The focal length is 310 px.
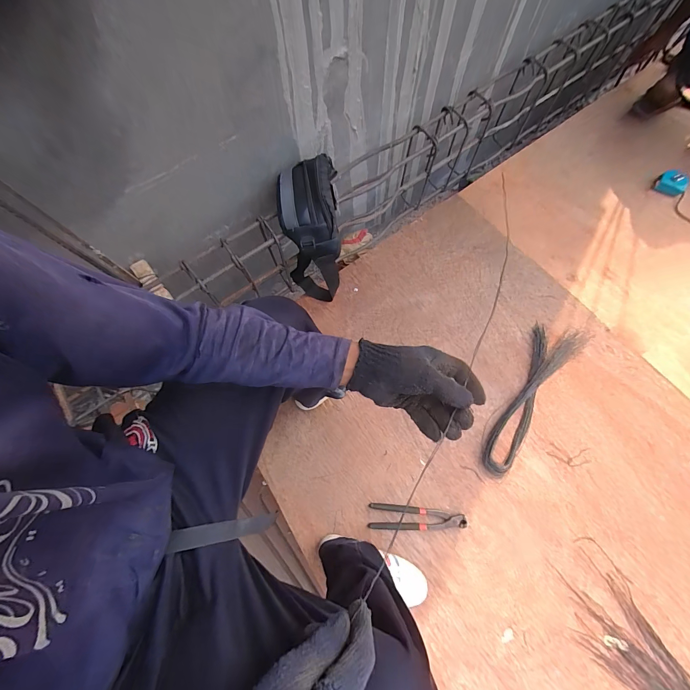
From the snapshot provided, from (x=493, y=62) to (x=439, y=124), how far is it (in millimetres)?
379

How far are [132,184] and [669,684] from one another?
4.855ft

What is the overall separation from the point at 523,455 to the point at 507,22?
1.232 meters

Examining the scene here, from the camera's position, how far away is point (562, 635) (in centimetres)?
66.5

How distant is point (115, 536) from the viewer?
1.137 feet

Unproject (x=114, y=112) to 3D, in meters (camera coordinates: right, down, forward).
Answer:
(-0.384, -0.387, 0.521)

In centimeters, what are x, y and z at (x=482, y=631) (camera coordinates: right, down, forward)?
(29.5, 61.7, 67.4)

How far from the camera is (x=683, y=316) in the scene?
0.914m

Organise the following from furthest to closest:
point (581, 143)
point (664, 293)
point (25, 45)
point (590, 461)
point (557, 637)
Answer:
1. point (581, 143)
2. point (664, 293)
3. point (590, 461)
4. point (557, 637)
5. point (25, 45)

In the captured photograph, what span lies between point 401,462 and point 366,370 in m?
0.539

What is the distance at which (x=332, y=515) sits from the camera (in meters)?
0.760

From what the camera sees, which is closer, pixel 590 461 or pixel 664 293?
pixel 590 461

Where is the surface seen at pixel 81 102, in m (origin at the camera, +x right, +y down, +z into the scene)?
(-0.412, -0.380, 0.490)

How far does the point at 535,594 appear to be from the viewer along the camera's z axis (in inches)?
27.29

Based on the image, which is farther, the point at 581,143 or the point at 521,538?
the point at 581,143

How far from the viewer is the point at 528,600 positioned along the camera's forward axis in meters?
0.690

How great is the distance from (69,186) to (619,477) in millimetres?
1335

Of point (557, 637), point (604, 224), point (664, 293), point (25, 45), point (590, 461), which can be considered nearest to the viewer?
point (25, 45)

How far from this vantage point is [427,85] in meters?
0.864

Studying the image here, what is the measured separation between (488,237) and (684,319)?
601 mm

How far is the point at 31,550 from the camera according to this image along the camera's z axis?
242mm

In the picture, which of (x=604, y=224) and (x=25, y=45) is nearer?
(x=25, y=45)

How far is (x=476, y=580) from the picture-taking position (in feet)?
2.312
